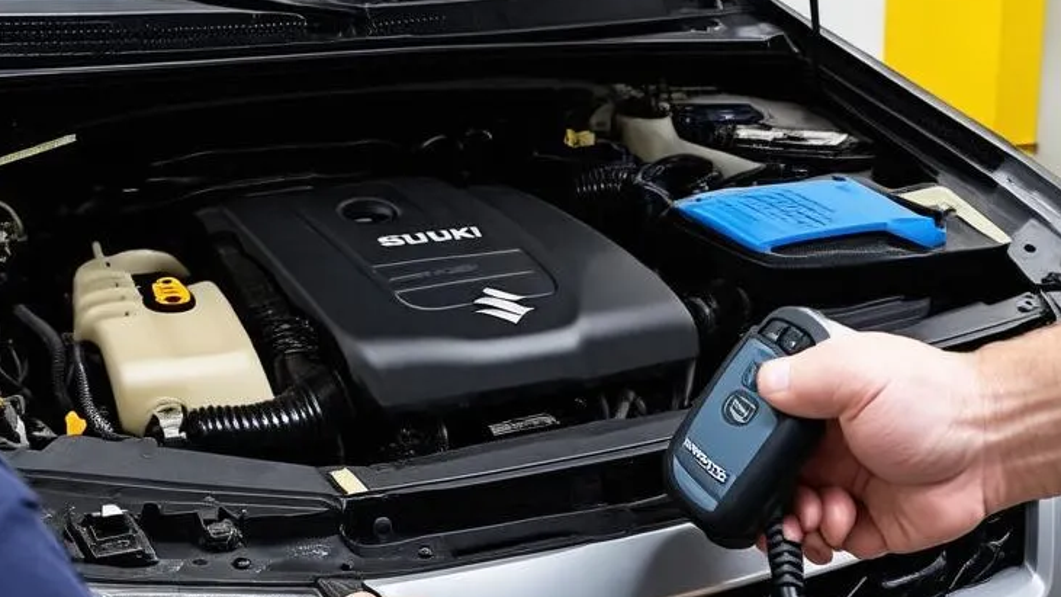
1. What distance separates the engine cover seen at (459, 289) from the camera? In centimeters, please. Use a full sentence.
Looking through the camera, the engine cover seen at (459, 289) is about 270.8 centimeters away.
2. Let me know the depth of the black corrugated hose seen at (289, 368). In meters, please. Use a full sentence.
Relative to the camera, the black corrugated hose seen at (289, 368) sits at a depth of 2.652 meters.
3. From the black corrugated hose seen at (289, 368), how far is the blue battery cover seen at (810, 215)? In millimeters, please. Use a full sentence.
Between the black corrugated hose seen at (289, 368) and the blue battery cover seen at (810, 215), the distance is 678 millimeters.
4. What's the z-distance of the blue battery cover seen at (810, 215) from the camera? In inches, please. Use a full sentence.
The distance between the lens and the blue battery cover seen at (810, 215) is 113.3 inches.
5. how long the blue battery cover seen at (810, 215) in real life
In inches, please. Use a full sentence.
The longest visible dimension of the blue battery cover seen at (810, 215) is 12.8 inches.
